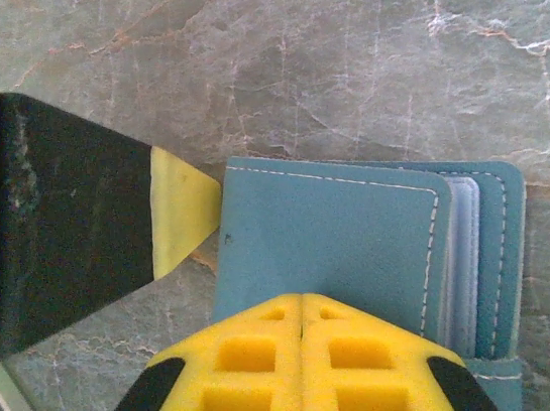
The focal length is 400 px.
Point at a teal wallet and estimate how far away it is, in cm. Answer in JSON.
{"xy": [413, 244], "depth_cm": 8.2}
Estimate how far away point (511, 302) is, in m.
0.08
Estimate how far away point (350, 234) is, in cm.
9.2
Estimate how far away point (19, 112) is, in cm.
8.6
